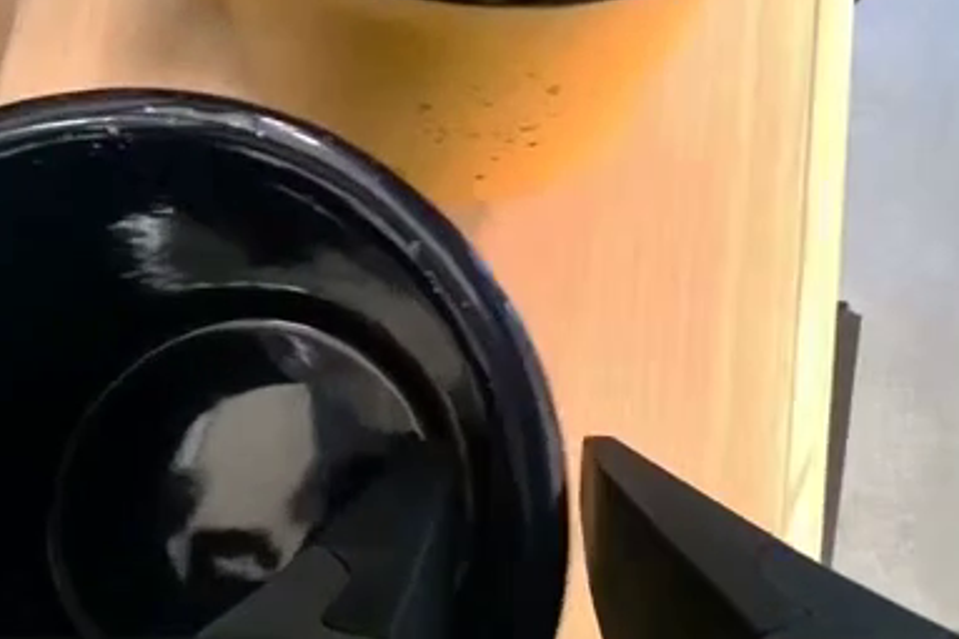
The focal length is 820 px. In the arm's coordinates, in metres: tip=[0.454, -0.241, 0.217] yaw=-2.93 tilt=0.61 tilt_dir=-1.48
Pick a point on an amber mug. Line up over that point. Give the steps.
Amber mug: at (464, 53)
Where the gripper would land: (525, 470)
Gap right in the image ~ -0.009 m
Gap up in the image ~ 0.056 m
Image right, in the arm's axes = (cos(yaw), sin(yaw)) = (cos(-2.93), sin(-2.93)) = (-0.978, -0.210)
Image up, in the arm's axes = (-sin(yaw), cos(yaw)) = (0.210, -0.978)
Move = gap right * image right + gap up * image up = -0.009 * (-0.978, -0.210) + 0.056 * (0.210, -0.978) = (0.021, -0.053) m
New position = tip + move = (0.454, -0.241) + (0.021, -0.053) = (0.475, -0.294) m
Distance to move = sqrt(0.021**2 + (-0.053)**2) = 0.057 m
Already lined up (within 0.02 m)? 0.057 >= 0.02, so no
